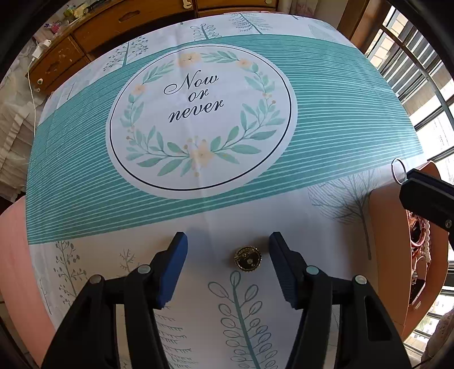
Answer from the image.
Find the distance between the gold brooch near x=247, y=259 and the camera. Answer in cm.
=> Approximately 11.9 cm.
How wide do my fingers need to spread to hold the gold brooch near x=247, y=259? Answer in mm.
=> Maybe 20 mm.
